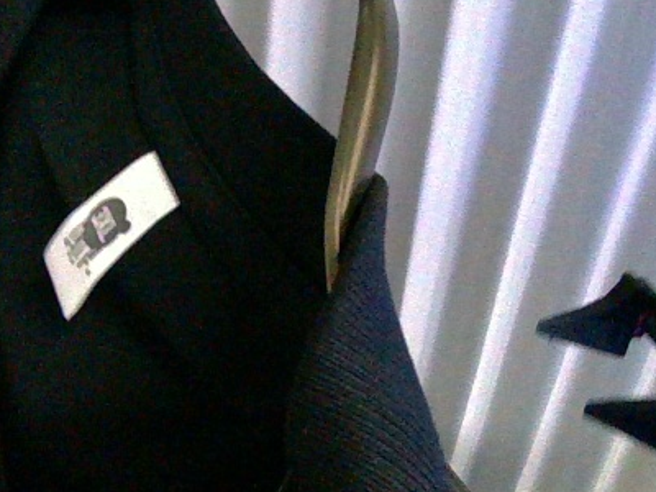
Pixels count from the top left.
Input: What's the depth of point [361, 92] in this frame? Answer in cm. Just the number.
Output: 9.1
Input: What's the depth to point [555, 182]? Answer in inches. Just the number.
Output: 44.4
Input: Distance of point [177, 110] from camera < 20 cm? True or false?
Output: true
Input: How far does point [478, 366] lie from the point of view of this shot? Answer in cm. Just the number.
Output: 131.6
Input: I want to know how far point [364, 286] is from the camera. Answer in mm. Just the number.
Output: 76
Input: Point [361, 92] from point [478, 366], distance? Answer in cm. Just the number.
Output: 128.6
